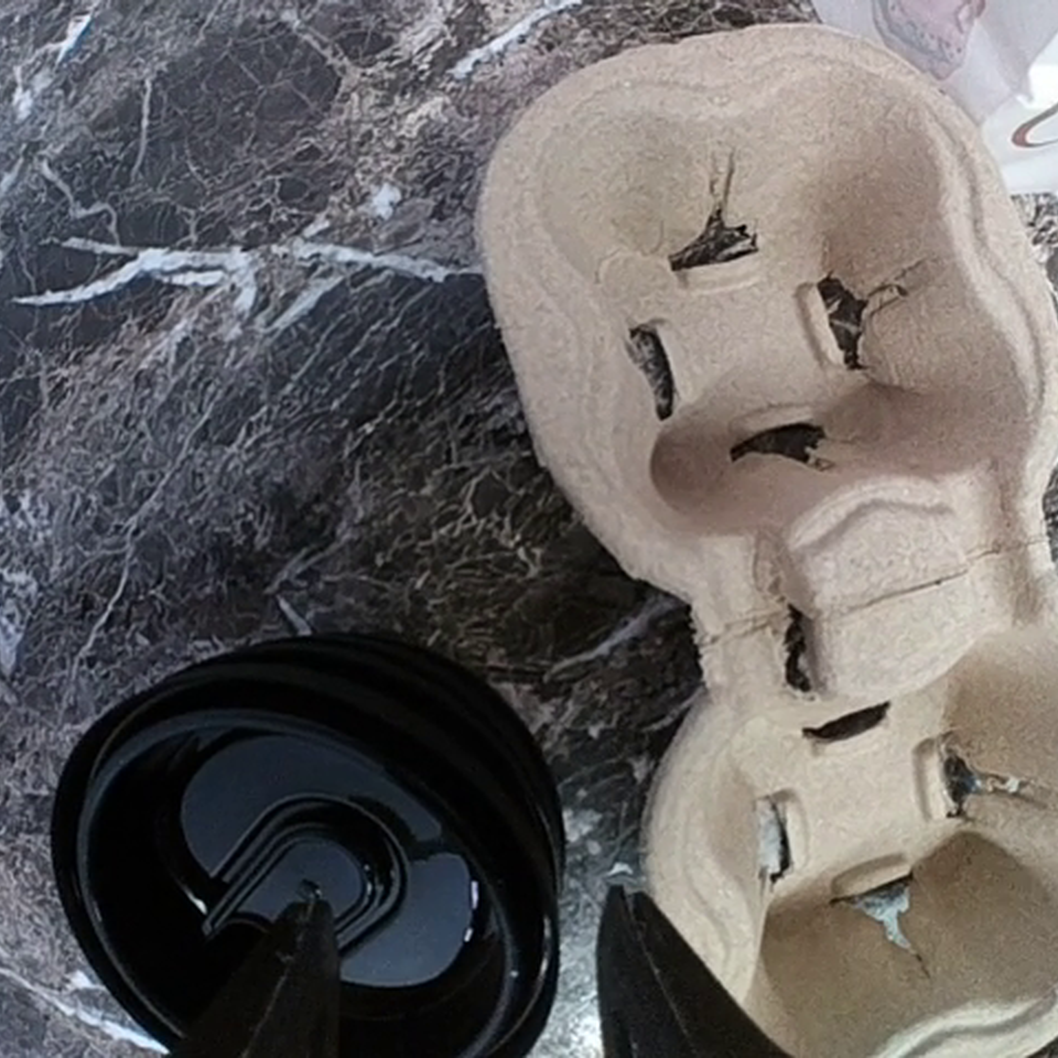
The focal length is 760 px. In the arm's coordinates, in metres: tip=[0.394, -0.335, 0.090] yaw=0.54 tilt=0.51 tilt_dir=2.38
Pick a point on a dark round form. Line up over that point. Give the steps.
Dark round form: pixel (173, 849)
Going straight down, the gripper lands at: (475, 914)
Gap right in the picture ≈ -0.058 m
Gap up in the picture ≈ -0.001 m
Picture right, in the arm's axes = (cos(yaw), sin(yaw)) = (cos(0.54), sin(0.54)) = (0.858, 0.514)
Picture up, in the arm's axes = (-sin(yaw), cos(yaw)) = (-0.514, 0.858)
Move = gap right * picture right + gap up * picture up = -0.058 * (0.858, 0.514) + (-0.001) * (-0.514, 0.858) = (-0.049, -0.031) m
Goal = tip + move = (0.394, -0.335) + (-0.049, -0.031) = (0.345, -0.366) m
Length of the move = sqrt((-0.049)^2 + (-0.031)^2) = 0.058 m
Lined up before moving (within 0.02 m)? 0.058 >= 0.02, so no
